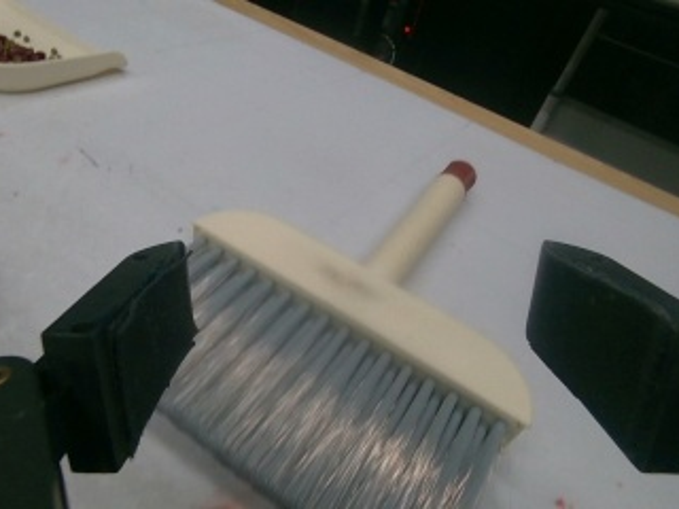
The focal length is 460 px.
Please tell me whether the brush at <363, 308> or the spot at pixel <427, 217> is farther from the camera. spot at pixel <427, 217>
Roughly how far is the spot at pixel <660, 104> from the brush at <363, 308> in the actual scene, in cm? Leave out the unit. 157.2
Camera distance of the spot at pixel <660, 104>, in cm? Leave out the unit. 137.1
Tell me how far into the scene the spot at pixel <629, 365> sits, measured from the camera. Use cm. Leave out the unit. 7.5
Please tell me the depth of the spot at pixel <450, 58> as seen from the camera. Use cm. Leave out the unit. 183.2
